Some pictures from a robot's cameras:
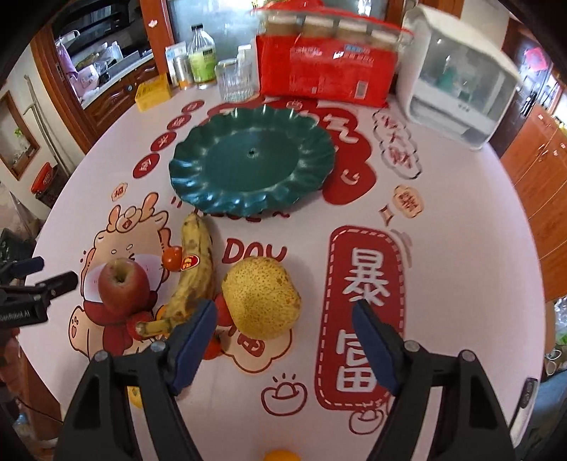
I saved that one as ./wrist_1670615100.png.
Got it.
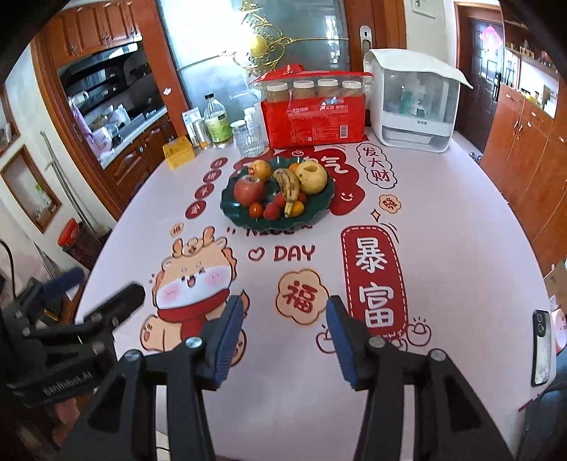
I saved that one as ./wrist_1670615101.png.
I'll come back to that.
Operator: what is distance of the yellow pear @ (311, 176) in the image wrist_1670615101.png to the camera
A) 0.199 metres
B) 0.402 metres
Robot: B
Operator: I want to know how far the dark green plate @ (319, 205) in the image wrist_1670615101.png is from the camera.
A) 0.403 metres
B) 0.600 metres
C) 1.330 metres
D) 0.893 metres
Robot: A
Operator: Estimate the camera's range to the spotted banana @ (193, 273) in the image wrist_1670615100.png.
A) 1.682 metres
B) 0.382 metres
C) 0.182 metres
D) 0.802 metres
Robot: C
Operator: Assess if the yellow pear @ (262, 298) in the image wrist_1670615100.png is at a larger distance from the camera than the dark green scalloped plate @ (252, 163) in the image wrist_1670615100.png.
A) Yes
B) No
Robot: B
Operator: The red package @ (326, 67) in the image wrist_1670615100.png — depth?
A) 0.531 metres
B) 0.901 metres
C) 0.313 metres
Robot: C
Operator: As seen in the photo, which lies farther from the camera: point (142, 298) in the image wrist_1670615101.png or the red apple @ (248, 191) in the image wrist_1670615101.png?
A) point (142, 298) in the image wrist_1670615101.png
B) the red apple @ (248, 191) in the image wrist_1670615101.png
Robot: B
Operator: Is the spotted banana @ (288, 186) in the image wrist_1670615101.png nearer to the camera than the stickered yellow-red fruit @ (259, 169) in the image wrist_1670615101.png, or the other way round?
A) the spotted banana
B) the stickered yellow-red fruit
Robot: A
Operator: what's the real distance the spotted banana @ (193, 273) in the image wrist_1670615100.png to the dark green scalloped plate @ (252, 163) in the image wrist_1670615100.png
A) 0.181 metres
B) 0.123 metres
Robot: A
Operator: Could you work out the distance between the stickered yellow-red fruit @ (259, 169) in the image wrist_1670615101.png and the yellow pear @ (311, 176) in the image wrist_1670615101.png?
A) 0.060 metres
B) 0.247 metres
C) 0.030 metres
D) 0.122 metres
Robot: D
